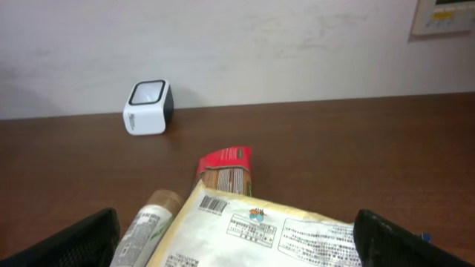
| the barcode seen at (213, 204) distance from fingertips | 15cm |
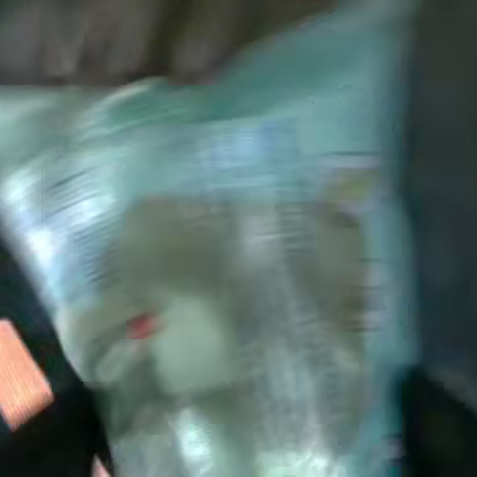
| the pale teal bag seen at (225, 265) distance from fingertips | 3cm |
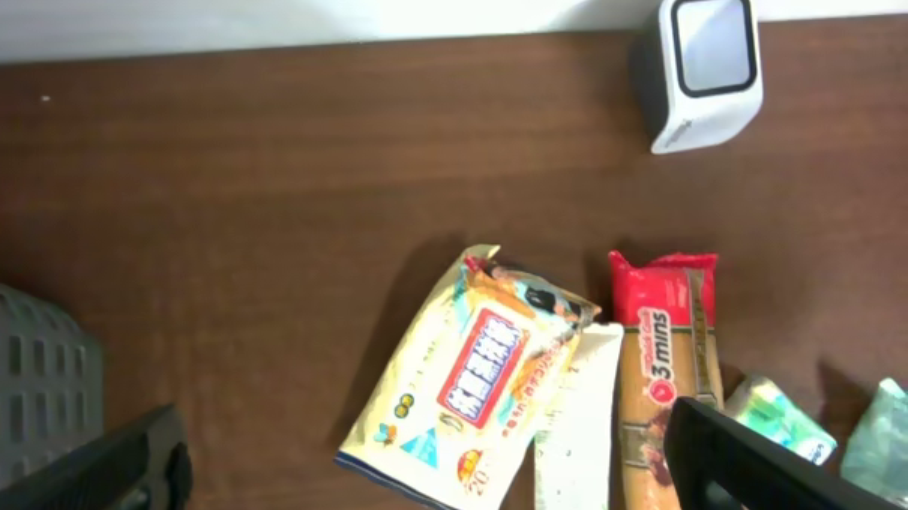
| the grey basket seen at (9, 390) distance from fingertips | 31cm |
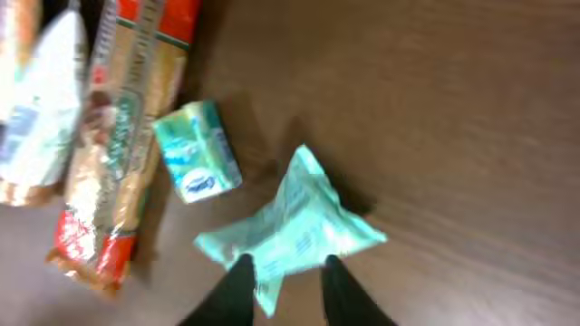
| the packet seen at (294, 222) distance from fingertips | 10cm |
